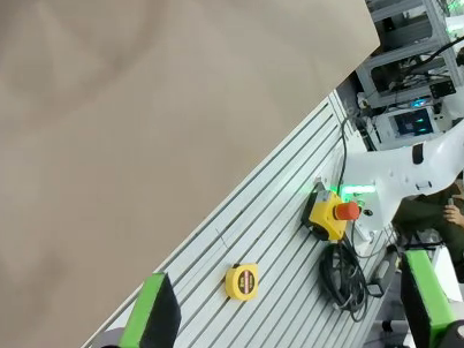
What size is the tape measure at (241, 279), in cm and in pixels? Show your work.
Actual size ≈ 5.7 cm
Endpoints: (241, 265), (241, 300)
Apparent size = 300 − 265 = 35 px
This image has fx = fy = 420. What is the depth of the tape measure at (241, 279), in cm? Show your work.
Depth = focal length × actual size / apparent size = 420 × 5.7 / 35 = 68.4 cm
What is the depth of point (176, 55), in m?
0.473
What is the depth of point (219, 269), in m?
0.661
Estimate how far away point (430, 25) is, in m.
2.788
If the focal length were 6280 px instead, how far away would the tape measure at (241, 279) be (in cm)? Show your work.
Depth = focal length × actual size / apparent size = 6280 × 5.7 / 35 = 1022.7 cm
